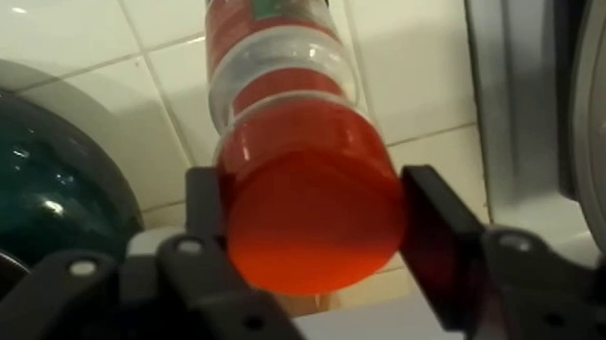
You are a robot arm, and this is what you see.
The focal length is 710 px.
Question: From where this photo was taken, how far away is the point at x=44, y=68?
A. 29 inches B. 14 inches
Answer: B. 14 inches

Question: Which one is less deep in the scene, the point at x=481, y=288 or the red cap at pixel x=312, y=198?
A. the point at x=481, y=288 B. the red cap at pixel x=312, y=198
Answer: A. the point at x=481, y=288

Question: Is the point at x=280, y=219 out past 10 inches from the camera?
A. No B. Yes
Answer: A. No

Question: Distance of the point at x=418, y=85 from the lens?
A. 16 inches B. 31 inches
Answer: A. 16 inches

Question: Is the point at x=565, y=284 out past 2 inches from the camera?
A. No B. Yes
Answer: B. Yes

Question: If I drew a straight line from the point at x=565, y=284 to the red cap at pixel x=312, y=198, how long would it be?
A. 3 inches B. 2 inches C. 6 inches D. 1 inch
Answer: B. 2 inches

